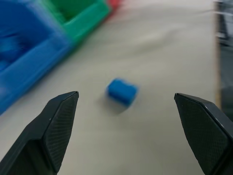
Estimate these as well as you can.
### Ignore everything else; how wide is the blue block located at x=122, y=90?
3.4 cm

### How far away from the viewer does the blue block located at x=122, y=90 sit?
16.5 cm

